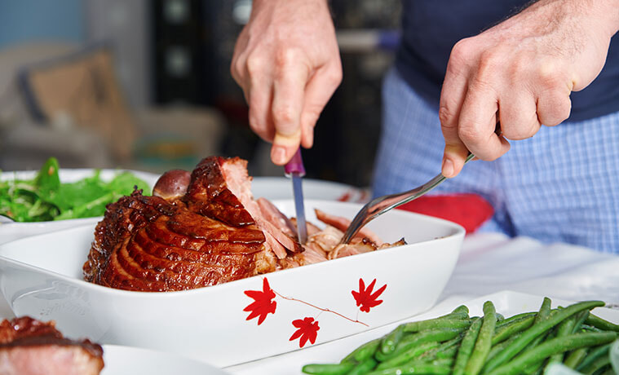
> Okay, the ham slice near (345, 226) versus the glazed ham near (205, 235): which one's closer to the camera?
[1] the ham slice
[2] the glazed ham
[2]
> Looking at this photo, what's the depth of the green bean near (538, 331)?
[1] 360 millimetres
[2] 668 millimetres
[2]
> Looking at this photo, what's the depth of the carving knife?
[1] 1270 millimetres
[2] 894 millimetres
[2]
> What would a ruler say the glazed ham near (205, 235) is, lengthwise?
[1] 156 millimetres
[2] 232 millimetres
[3] 105 millimetres
[2]
